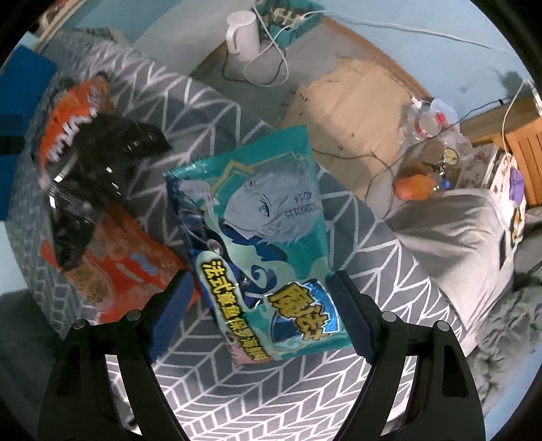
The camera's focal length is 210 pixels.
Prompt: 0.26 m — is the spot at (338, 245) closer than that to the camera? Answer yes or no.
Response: yes

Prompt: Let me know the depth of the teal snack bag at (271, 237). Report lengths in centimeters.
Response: That's 11.6 cm.

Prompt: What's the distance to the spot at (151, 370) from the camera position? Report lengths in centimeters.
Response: Its depth is about 4.6 cm.

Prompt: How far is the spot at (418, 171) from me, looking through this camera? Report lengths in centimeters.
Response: Roughly 65.0 cm from the viewpoint.

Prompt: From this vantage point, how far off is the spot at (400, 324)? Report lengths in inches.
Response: About 2.4 in.

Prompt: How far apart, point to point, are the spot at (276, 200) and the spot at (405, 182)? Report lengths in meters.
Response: The distance is about 0.836 m.

